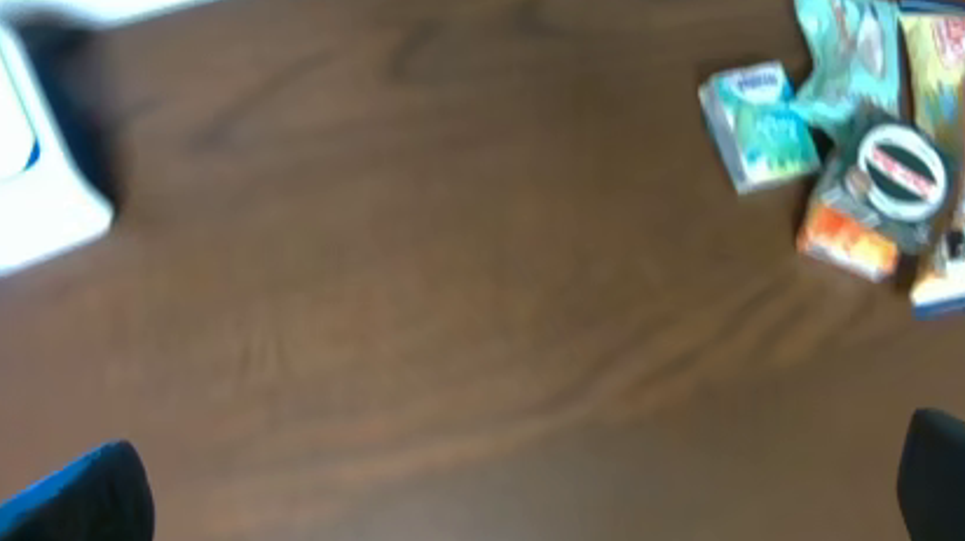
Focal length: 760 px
Right or left: which way to slide the gripper toward the small packet at <760, 134>?
=> With the gripper as reference, the small packet at <760, 134> sits to the right.
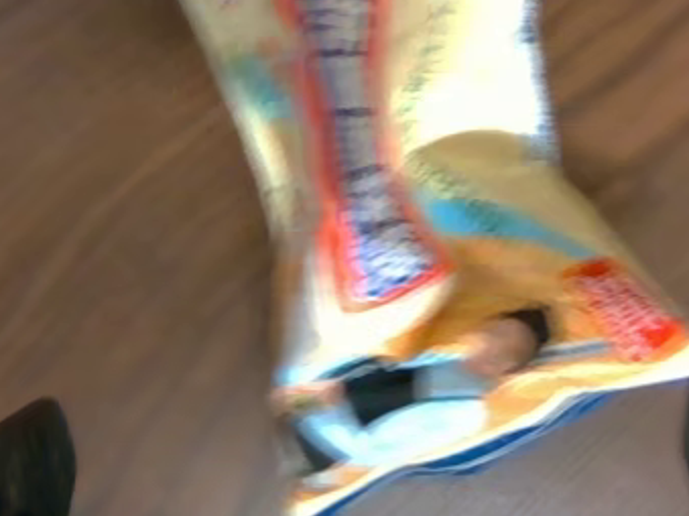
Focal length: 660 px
Right or left: which way to slide the gripper toward the snack bag at <474, 317>?
=> With the gripper as reference, the snack bag at <474, 317> sits to the right.
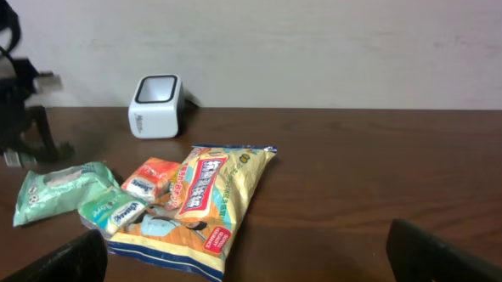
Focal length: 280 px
Right or left: which way to slide the gripper toward the snack bag at <53, 193>?
=> With the gripper as reference, the snack bag at <53, 193> sits to the left.
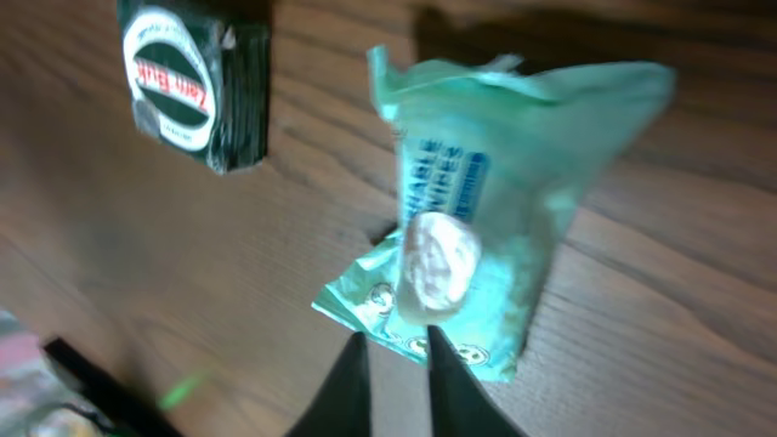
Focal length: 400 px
Right or left: which way to slide the gripper toward the green Kleenex packet at <511, 137>?
=> With the gripper as reference, the green Kleenex packet at <511, 137> sits to the right.
